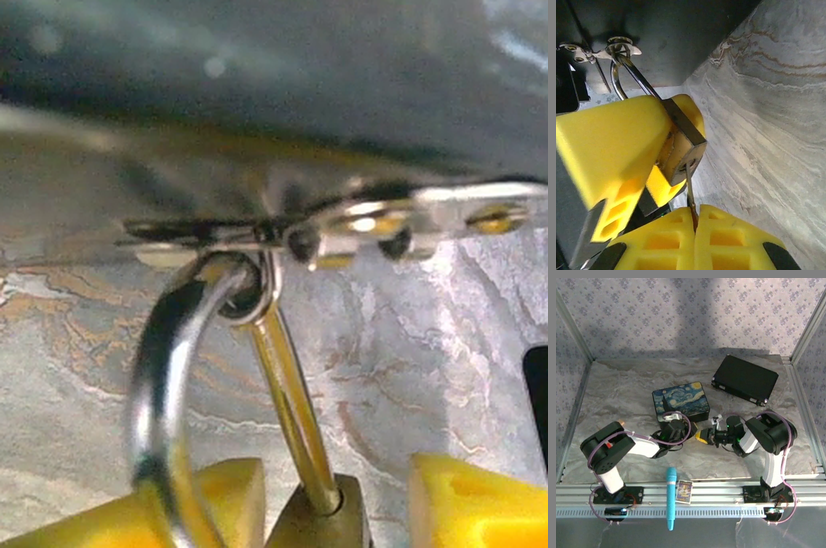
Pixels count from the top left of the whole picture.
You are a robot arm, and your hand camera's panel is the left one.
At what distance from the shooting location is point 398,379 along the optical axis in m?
0.167

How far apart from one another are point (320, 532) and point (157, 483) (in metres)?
0.060

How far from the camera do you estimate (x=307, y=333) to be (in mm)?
144

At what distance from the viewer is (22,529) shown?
98 mm

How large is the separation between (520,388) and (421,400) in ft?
0.205

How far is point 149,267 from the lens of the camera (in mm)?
116

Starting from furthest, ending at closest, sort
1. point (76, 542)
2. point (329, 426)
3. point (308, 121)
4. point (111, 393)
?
point (329, 426) → point (111, 393) → point (76, 542) → point (308, 121)

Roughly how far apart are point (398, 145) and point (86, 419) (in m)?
0.078

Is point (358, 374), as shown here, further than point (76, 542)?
Yes

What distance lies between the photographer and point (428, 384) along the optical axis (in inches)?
6.93

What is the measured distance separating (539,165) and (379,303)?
0.106 m

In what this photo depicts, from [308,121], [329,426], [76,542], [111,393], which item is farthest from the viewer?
[329,426]

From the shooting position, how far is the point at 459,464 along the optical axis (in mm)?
83

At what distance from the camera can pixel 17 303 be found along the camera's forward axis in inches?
3.94

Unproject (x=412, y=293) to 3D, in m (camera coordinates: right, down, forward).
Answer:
(0.039, 0.005, 0.175)

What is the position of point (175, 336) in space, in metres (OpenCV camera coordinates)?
(-0.010, 0.006, 0.063)

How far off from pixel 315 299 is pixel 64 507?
69 mm

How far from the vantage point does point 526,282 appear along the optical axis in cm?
22.6

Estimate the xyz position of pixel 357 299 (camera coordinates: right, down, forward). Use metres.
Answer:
(0.021, 0.006, 0.157)

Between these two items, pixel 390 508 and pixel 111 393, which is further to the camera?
pixel 390 508

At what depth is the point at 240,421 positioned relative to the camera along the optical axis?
0.422ft

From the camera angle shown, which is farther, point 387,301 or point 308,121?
point 387,301
